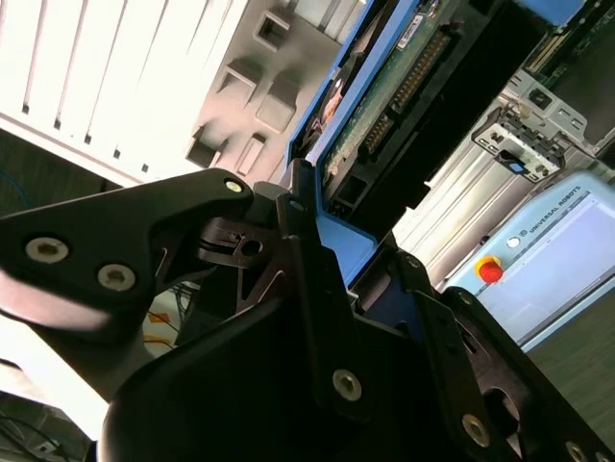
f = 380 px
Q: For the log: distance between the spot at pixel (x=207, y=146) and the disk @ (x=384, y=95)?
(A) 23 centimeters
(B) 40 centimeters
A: B
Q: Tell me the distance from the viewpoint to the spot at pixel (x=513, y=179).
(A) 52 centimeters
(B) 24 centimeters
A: A
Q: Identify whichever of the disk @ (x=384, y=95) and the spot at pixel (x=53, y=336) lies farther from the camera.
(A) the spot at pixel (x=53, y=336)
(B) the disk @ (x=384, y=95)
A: B
